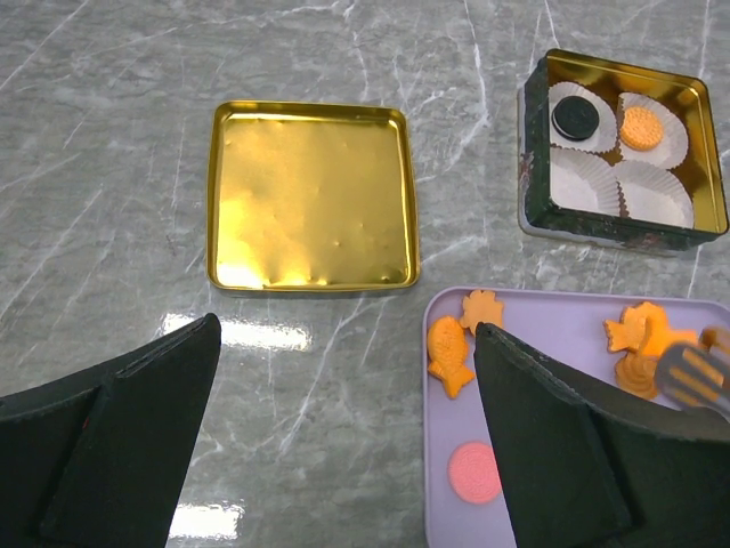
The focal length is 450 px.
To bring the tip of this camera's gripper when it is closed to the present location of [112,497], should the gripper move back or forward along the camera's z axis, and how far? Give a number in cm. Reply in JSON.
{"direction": "back", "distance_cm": 6.2}

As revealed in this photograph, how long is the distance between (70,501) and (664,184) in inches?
20.29

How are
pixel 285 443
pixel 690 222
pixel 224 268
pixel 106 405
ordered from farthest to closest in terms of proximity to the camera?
pixel 690 222, pixel 224 268, pixel 285 443, pixel 106 405

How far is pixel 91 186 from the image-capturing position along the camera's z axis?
1.217 feet

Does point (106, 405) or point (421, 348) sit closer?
point (106, 405)

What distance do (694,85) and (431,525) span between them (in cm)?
47.5

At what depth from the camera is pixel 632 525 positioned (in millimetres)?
66

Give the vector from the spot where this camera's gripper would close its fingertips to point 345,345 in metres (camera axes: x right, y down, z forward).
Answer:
(-0.009, 0.038, 0.214)

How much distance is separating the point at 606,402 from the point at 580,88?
45.9 cm

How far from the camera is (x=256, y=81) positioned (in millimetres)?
422

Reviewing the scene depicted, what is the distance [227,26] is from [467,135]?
25.9 cm

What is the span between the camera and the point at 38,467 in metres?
0.07

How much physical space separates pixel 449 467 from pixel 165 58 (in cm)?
43.8

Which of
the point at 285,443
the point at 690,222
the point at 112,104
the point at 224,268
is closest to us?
the point at 285,443

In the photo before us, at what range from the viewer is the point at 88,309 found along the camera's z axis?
343mm

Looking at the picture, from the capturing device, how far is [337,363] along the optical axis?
1.174 feet

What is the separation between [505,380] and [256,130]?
355 millimetres

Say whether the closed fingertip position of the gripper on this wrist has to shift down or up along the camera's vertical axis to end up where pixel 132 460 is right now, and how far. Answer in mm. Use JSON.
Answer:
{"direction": "down", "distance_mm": 22}

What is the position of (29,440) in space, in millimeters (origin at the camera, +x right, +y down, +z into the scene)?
(-50, 24, 66)

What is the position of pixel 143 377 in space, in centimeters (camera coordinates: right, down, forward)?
(-4.9, 2.2, 9.9)

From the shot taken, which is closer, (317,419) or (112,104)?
(317,419)

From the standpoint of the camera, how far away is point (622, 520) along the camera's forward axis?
2.61 inches

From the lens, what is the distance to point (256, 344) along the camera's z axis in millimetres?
353

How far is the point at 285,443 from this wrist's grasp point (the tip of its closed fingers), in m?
0.22

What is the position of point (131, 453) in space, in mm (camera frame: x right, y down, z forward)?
(-50, 38, 95)

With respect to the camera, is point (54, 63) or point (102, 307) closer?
point (102, 307)

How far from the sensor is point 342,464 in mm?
337
